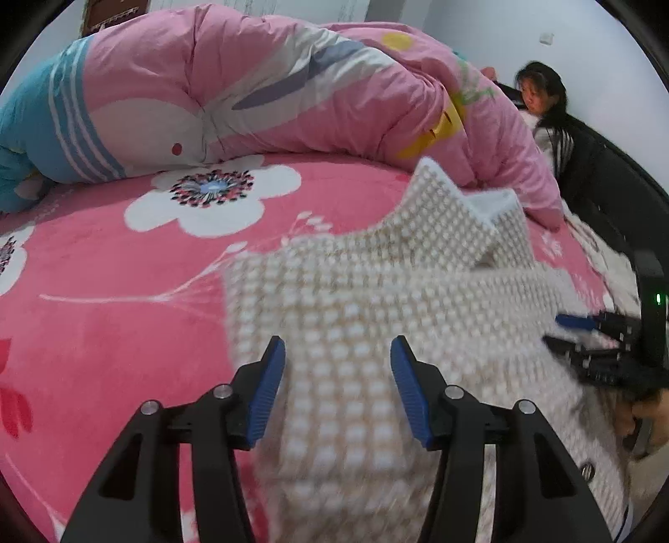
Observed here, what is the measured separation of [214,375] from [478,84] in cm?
59.0

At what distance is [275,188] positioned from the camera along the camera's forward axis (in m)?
0.315

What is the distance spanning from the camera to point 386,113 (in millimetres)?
349

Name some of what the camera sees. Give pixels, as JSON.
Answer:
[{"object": "dark-haired person", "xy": [539, 95]}, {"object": "pink flowered sheet", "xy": [105, 293]}]

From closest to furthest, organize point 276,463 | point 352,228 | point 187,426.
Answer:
point 187,426, point 276,463, point 352,228

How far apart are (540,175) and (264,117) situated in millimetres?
591

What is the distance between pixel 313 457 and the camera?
0.101 metres

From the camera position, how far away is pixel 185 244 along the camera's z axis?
0.729 ft

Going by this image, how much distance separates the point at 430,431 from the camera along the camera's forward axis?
0.217ft

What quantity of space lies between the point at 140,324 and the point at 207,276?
7.1 cm

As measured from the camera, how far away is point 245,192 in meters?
0.305

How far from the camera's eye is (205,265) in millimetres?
207

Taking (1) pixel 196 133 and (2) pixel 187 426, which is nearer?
(2) pixel 187 426

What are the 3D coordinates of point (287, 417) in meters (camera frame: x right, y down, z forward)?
(-0.023, 0.067, 0.115)

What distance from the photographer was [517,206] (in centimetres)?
26.1

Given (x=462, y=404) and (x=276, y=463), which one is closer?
(x=462, y=404)

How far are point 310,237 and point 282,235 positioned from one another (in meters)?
0.029

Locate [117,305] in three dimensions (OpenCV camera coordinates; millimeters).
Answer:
(-179, 19, 156)
